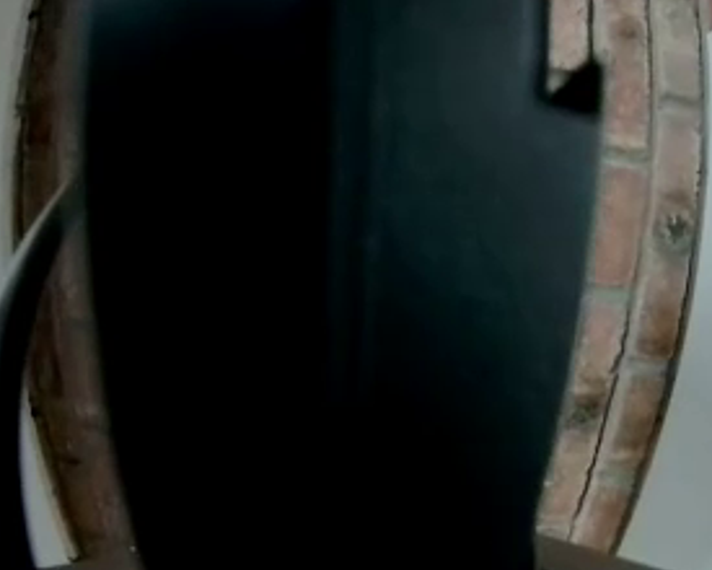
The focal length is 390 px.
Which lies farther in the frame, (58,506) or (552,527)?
(58,506)

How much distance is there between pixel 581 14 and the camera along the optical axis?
350mm

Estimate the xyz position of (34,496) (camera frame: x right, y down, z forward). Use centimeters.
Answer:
(-55.1, 34.4, 51.4)

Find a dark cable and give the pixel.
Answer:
(3, 511)

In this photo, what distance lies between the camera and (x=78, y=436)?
50.4 cm

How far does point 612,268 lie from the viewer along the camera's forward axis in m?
0.371

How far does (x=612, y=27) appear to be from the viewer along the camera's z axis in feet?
1.135

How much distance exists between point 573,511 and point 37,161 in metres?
0.862

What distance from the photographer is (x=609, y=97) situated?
355 millimetres

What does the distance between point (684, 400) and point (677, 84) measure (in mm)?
345

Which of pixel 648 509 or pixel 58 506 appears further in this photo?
pixel 58 506

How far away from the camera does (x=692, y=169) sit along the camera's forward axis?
1.135 feet

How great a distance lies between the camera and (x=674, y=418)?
35.5cm

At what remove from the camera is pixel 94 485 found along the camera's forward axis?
51.3 centimetres

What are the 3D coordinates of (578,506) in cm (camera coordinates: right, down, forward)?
(27.2, 26.7, 40.1)

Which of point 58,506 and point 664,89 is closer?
point 664,89

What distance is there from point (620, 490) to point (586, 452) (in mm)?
81

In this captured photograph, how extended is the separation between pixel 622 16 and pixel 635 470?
0.521 meters
